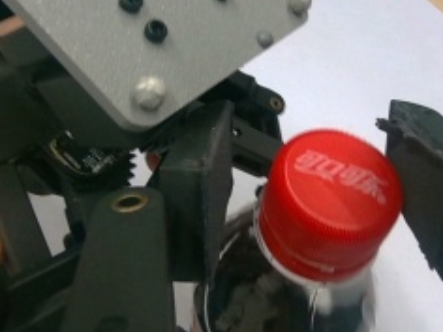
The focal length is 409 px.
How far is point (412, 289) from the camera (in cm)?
27.8
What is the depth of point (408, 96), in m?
0.41
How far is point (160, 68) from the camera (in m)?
0.07
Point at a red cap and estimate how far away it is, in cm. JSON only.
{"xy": [331, 198], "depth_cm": 9.9}
